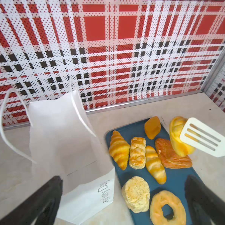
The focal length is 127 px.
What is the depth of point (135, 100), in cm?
73.6
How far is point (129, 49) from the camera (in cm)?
52.5
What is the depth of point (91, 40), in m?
0.454
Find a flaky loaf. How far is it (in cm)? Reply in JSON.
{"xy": [137, 153], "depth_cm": 45.4}
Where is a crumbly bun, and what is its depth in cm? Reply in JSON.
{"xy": [136, 194], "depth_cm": 37.3}
